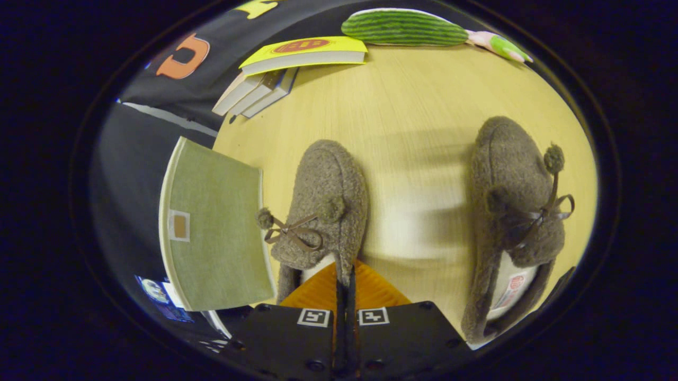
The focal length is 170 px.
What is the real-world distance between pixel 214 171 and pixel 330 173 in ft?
0.640

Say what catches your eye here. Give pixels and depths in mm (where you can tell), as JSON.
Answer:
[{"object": "pale wooden table", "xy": [413, 122], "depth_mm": 193}, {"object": "green fabric storage box", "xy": [212, 228], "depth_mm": 181}, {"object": "green striped plush vegetable", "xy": [405, 27]}]

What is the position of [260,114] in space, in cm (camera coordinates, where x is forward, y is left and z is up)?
(38.3, 23.3, 26.0)

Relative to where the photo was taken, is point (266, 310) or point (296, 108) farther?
point (296, 108)

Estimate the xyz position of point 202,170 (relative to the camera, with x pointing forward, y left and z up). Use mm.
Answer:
(183, 206, 44)

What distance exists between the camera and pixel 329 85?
0.284m

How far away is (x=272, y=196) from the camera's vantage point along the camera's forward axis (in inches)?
11.00

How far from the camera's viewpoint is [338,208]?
0.128 meters

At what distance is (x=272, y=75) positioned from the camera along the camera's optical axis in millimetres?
304

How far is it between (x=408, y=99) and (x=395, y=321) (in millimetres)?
279

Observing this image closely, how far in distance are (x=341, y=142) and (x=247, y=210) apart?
0.634 ft

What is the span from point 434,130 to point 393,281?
209mm

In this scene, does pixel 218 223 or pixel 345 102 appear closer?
pixel 218 223

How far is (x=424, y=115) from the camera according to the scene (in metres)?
0.188

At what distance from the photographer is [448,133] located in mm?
170

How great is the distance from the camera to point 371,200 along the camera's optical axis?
199mm

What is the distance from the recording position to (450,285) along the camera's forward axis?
0.448 feet
